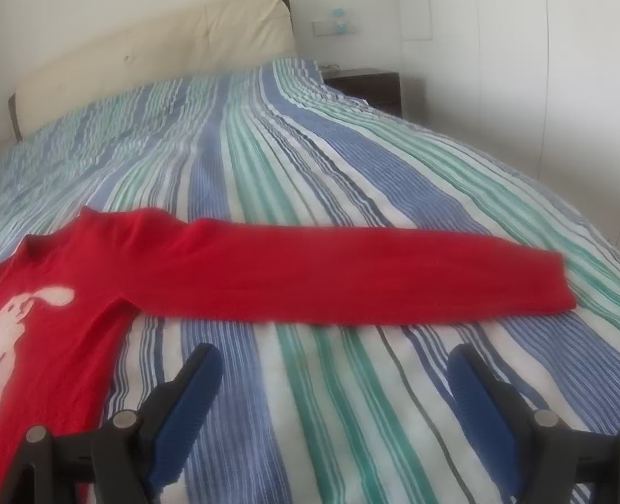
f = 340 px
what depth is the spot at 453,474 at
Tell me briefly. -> The camera is 12 cm from the spot at 453,474.
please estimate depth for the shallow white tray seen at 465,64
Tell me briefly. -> I don't see a shallow white tray.
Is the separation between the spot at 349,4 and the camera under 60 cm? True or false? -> False.
